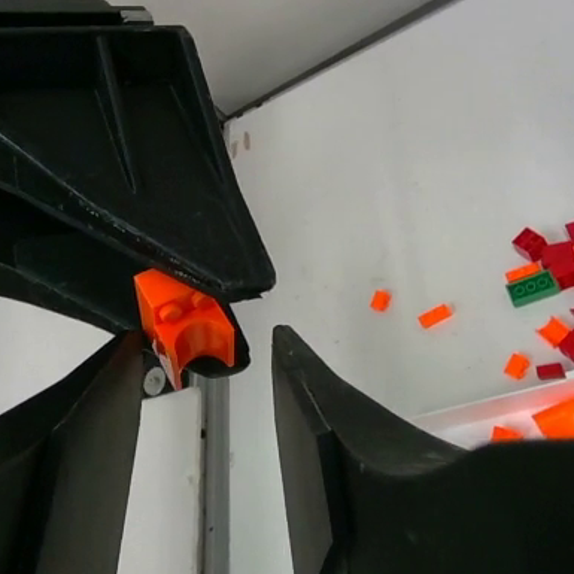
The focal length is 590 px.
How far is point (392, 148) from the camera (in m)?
0.563
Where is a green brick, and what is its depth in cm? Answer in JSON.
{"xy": [528, 289], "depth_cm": 41.8}
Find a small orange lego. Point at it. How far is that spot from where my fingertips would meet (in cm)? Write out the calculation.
Where the fingertips would meet: at (207, 340), depth ~ 14.9 cm
Small orange lego: at (187, 327), depth ~ 13.1 cm
Ahead = object depth - fingertip depth = 13.1 - 14.9 = -1.8 cm
Right of the fingertips ~ -0.4 cm
Down from the fingertips ~ -0.5 cm
Total distance = sqrt(ahead**2 + right**2 + down**2) = sqrt((-1.8)**2 + (-0.4)**2 + (-0.5)**2) = 1.9 cm
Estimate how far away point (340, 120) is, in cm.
62.3
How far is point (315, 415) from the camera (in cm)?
8.8
